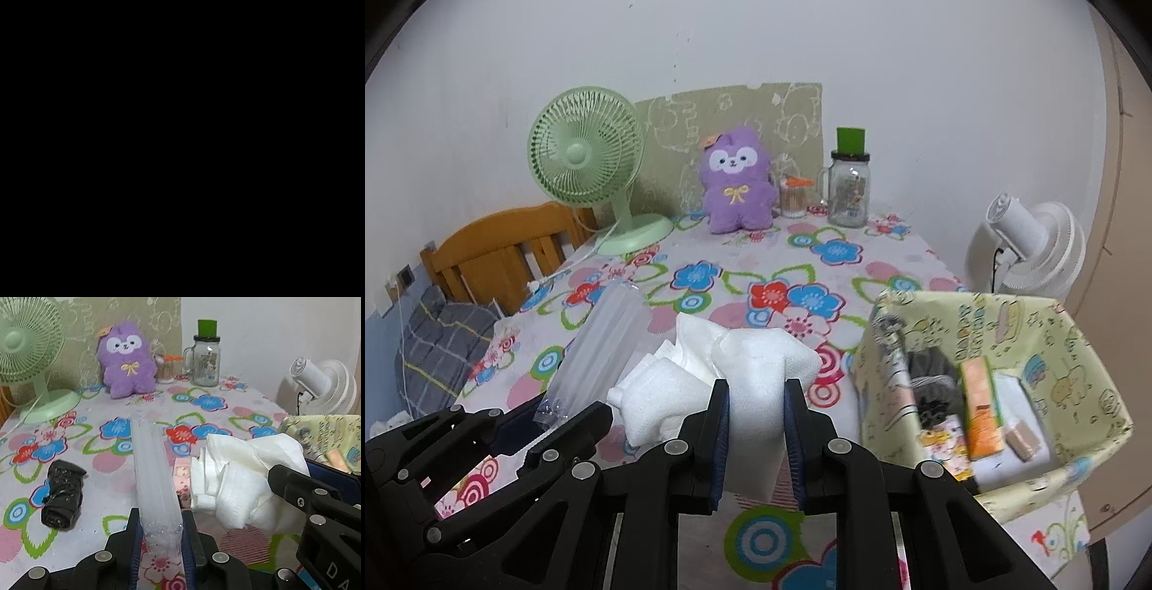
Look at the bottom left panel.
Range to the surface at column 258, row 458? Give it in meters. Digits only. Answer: 0.134
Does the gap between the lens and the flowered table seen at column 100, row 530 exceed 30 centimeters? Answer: no
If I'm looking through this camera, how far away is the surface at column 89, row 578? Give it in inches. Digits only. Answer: 2.3
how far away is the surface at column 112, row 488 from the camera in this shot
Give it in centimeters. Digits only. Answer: 27.7
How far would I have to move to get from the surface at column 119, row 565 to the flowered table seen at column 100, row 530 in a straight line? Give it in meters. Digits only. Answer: 0.176
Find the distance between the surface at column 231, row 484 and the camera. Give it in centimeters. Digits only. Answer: 11.6
